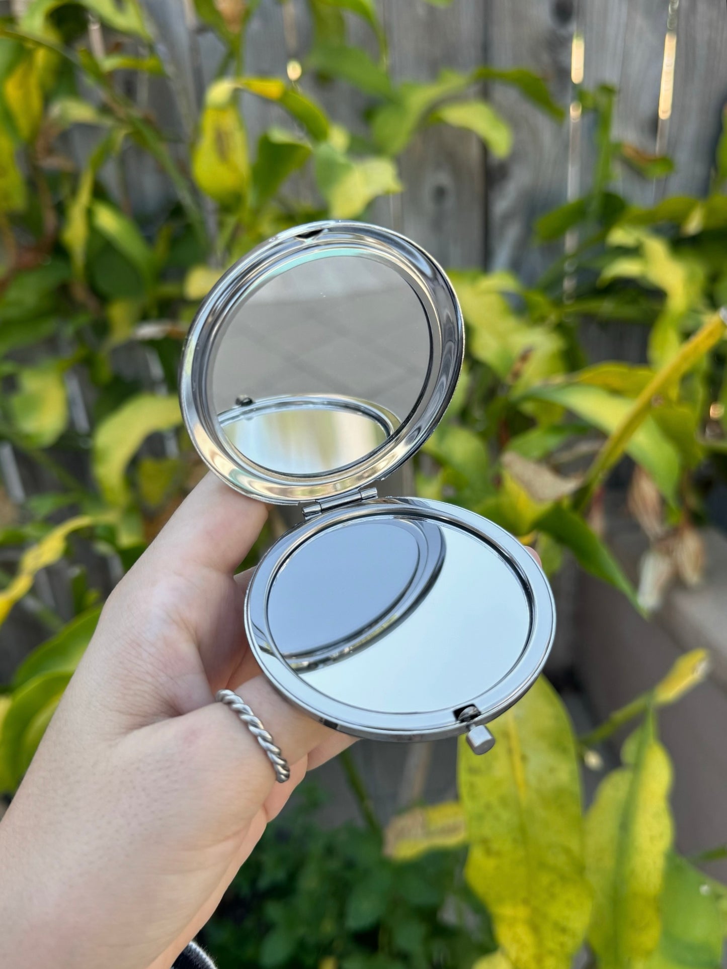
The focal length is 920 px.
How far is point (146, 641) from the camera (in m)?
0.19
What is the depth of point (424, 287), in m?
0.21
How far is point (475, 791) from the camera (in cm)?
23.2
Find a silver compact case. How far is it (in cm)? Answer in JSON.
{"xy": [323, 451], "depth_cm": 22.4}
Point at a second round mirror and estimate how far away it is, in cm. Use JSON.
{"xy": [319, 363], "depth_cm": 22.7}
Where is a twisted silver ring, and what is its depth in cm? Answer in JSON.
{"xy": [256, 733], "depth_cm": 17.3}
